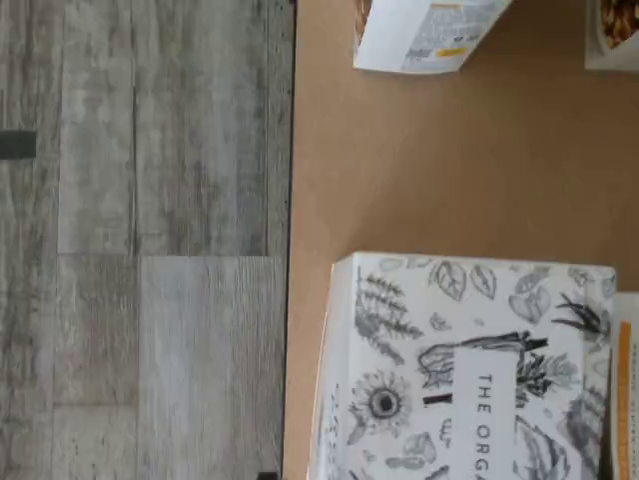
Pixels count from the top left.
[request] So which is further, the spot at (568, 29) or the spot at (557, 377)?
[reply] the spot at (568, 29)
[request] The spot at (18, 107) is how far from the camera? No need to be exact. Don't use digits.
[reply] forty centimetres
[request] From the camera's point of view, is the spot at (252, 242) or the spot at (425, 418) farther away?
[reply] the spot at (252, 242)
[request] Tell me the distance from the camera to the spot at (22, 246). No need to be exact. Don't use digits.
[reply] thirty-nine centimetres
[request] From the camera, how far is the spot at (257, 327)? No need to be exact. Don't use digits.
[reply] forty centimetres
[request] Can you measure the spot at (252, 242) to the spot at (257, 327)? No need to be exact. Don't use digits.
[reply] six centimetres
